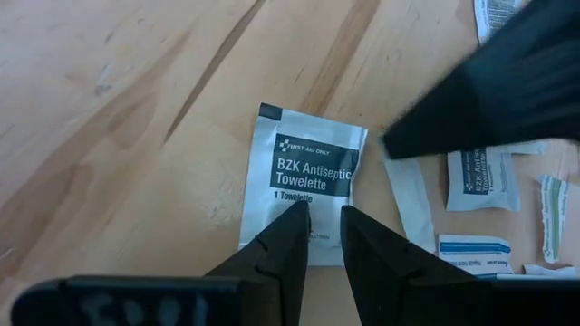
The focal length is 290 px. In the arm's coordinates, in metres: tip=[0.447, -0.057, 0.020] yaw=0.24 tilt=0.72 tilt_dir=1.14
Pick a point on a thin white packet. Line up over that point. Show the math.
Thin white packet: at (555, 188)
Where the gripper would land: (315, 216)
Gap right in the image ≈ 0.193 m
Gap up in the image ≈ 0.020 m
Image right, in the arm's axes = (cos(yaw), sin(yaw)) = (cos(0.24), sin(0.24)) = (0.971, 0.238)
Image up, in the arm's axes = (-sin(yaw), cos(yaw)) = (-0.238, 0.971)
Move = gap right × image right + gap up × image up = 0.193 × (0.971, 0.238) + 0.020 × (-0.238, 0.971) = (0.183, 0.065) m
Target = tip + move = (0.447, -0.057) + (0.183, 0.065) = (0.630, 0.008) m
Distance to move = √(0.183² + 0.065²) = 0.194 m
Lined up before moving (within 0.02 m)? 0.194 ≥ 0.02, so no
